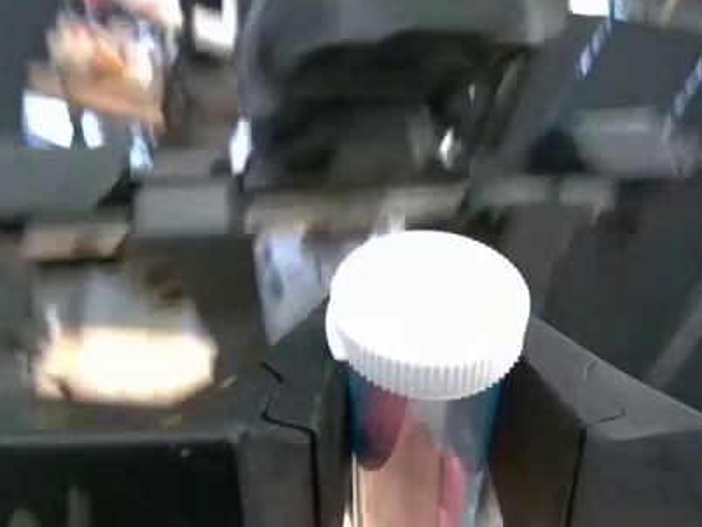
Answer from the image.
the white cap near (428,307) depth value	7.3 cm
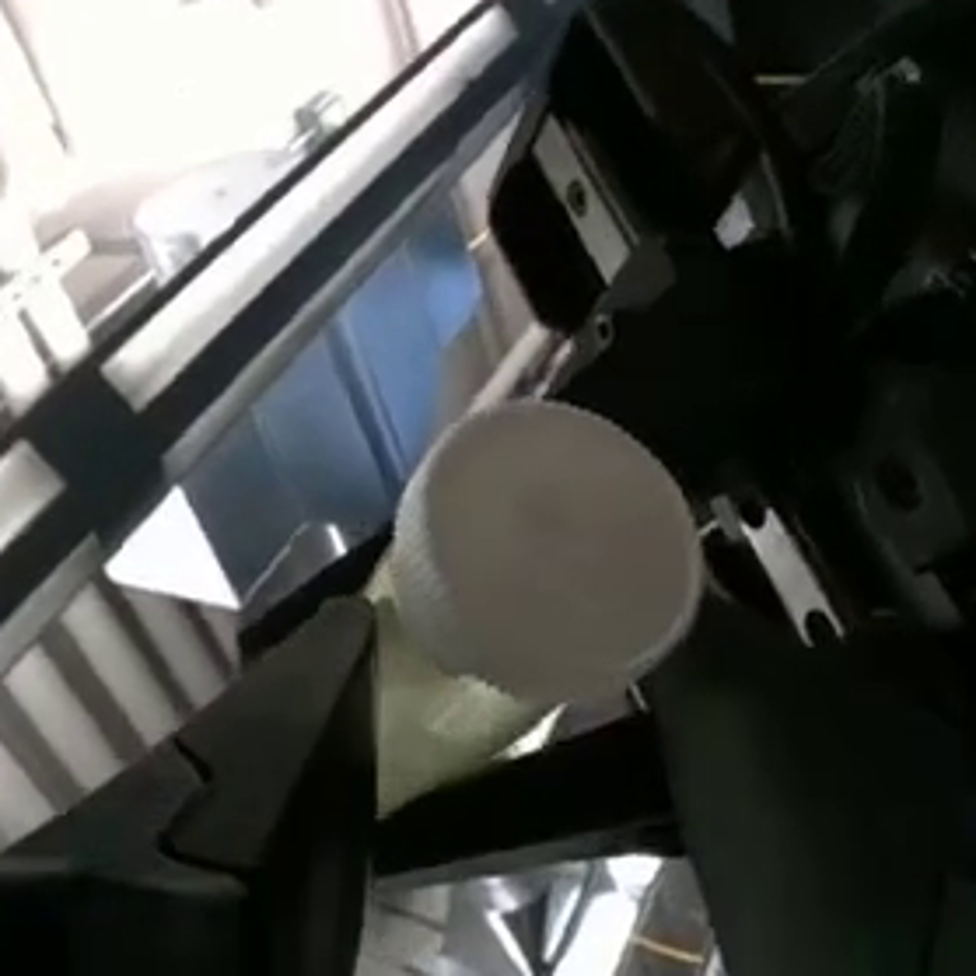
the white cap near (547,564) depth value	9.4 cm
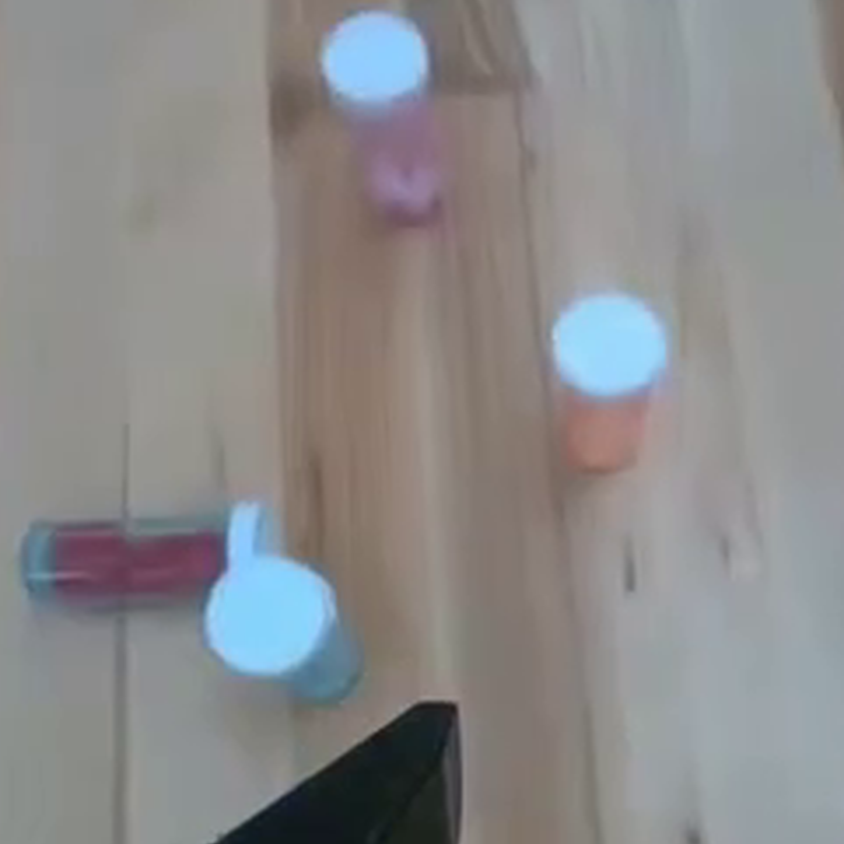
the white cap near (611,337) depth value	26.5 cm
